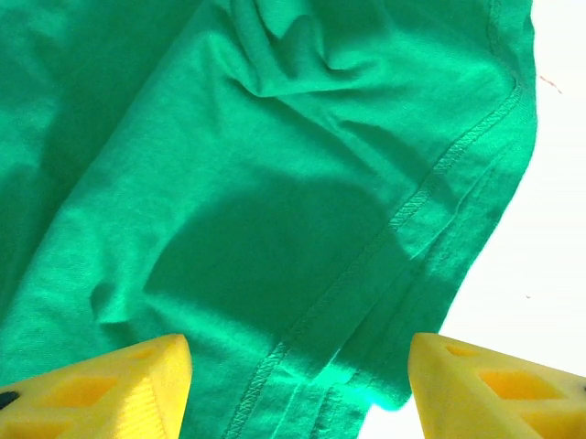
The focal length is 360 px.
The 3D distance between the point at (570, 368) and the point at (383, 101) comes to 14.8 cm.
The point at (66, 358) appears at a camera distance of 13.9 cm.
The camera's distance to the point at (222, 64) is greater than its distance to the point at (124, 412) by 7.5 cm.
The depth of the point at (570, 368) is 16.3 cm.
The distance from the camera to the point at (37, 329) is 13.5 cm.
